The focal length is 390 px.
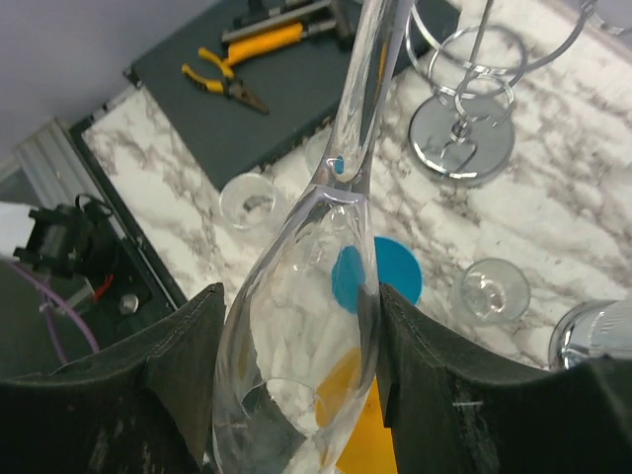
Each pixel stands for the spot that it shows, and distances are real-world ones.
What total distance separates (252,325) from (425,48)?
1.911 feet

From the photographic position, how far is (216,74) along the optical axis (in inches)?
23.46

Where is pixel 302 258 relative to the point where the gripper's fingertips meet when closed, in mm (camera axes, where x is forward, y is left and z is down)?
(-29, -1, -14)

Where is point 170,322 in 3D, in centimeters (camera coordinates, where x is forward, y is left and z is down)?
(10.3, 4.0, 2.2)

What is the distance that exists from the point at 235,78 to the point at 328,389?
556 mm

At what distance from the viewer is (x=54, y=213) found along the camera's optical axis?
454 mm

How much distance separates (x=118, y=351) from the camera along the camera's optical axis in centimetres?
8.4

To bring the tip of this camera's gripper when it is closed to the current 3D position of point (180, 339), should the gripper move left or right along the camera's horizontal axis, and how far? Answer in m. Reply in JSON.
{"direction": "left", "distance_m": 0.027}

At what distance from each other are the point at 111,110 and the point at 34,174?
17.1cm

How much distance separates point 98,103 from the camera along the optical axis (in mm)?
708

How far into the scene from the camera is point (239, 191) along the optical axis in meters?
0.406

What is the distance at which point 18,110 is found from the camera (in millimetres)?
631

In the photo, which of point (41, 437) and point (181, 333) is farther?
point (181, 333)

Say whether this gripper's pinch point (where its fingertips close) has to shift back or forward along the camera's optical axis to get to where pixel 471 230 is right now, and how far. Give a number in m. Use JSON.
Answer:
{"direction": "forward", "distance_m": 0.370}

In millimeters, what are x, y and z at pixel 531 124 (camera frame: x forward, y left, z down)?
(545, -302, -163)

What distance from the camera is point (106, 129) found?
0.662 m

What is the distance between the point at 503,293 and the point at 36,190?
0.731m

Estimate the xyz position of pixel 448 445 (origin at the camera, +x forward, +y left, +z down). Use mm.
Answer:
(63, -21, 34)

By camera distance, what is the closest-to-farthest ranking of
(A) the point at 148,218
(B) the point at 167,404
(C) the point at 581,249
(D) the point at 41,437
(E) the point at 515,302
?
(D) the point at 41,437 → (B) the point at 167,404 → (E) the point at 515,302 → (C) the point at 581,249 → (A) the point at 148,218

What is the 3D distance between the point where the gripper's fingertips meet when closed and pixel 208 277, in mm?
440

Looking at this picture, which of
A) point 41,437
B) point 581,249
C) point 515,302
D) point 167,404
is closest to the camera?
point 41,437

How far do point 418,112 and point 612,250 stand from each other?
12.25 inches

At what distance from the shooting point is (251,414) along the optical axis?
0.126m

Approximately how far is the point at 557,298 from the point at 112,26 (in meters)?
0.772

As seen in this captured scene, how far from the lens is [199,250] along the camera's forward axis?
57.4 cm

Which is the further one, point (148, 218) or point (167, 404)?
point (148, 218)

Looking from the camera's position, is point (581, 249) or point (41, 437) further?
point (581, 249)
